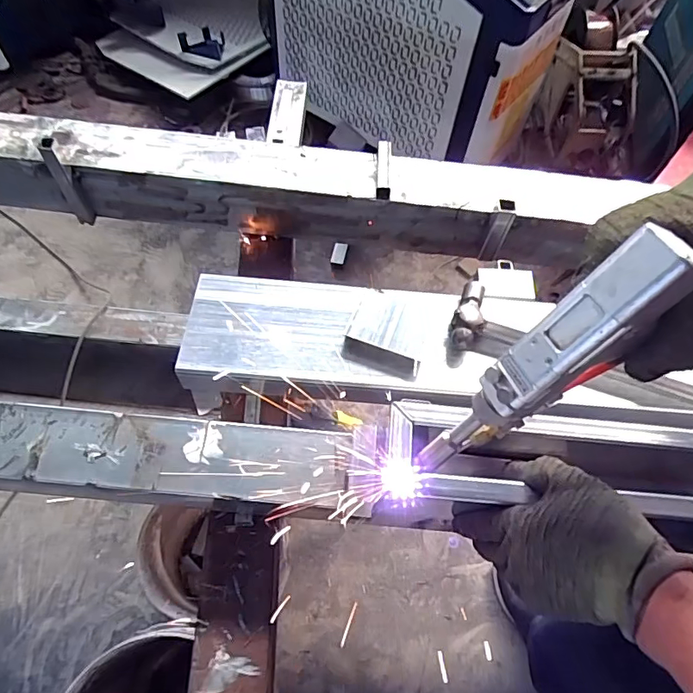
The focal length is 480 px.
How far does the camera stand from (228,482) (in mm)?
482

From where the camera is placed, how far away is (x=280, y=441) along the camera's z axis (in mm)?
509

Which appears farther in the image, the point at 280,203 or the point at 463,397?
the point at 280,203

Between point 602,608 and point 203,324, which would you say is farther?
point 203,324

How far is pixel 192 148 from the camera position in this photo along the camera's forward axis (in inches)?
27.47

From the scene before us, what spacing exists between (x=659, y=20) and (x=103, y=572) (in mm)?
2567

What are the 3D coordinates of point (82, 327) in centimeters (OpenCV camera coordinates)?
(-66.9, -4.7, 122.7)

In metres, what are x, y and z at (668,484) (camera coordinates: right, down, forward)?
(0.337, 0.145, 0.507)

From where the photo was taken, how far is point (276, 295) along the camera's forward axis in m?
0.633

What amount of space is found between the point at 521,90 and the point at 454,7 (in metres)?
0.361

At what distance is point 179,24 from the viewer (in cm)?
186.1

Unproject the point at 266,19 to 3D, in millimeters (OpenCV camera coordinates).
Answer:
(-289, -1185, 1757)

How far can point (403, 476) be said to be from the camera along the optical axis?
392 mm

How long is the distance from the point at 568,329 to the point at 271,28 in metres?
1.925

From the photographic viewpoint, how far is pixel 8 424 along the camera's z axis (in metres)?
0.499

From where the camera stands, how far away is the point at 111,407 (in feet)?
4.204

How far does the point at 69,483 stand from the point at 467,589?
941 mm

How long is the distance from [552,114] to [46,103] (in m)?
1.806

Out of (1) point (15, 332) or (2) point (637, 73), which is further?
(2) point (637, 73)

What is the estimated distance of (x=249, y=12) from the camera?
6.541 ft

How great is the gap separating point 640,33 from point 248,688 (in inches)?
101.16

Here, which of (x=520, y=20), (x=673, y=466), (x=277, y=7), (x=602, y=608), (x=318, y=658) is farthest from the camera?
(x=277, y=7)

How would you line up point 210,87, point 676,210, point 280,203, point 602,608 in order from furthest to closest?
point 210,87 → point 280,203 → point 602,608 → point 676,210
